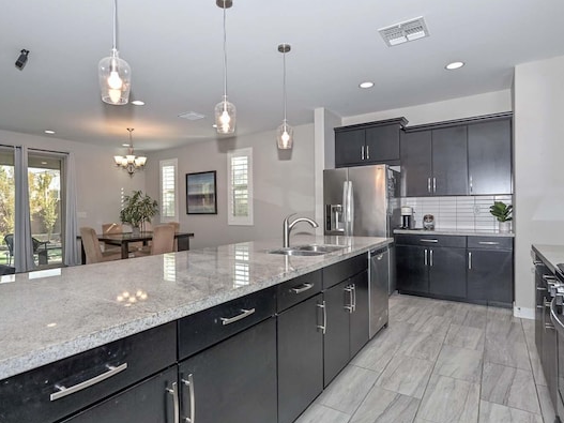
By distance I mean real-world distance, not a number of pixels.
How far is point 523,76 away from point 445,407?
3394 millimetres

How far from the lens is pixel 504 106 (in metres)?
4.47

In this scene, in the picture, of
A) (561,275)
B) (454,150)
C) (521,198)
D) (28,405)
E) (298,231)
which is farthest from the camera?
(298,231)

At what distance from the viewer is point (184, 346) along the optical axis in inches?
44.5

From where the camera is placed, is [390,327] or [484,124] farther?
[484,124]

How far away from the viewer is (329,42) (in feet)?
10.0

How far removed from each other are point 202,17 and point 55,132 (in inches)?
195

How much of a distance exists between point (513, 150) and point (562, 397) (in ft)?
10.8

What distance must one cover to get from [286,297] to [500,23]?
2858 millimetres

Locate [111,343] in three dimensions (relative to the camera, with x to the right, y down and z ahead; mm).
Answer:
(-474, 366, 911)

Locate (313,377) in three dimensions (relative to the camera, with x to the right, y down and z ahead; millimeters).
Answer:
(179, 977, 1996)

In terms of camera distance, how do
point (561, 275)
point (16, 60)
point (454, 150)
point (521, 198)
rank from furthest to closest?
point (454, 150)
point (521, 198)
point (16, 60)
point (561, 275)

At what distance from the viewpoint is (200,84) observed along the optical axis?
3928 millimetres

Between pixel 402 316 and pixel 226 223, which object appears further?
pixel 226 223

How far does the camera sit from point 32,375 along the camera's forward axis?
2.46 feet

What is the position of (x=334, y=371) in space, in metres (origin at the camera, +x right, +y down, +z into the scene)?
(0.35, 1.07, 2.28)

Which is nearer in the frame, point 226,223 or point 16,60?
point 16,60

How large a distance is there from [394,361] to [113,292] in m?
2.28

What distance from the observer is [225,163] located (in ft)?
23.1

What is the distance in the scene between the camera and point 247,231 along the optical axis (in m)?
6.75

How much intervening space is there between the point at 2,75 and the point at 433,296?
5668mm

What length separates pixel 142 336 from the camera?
0.99m

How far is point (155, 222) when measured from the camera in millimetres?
8262
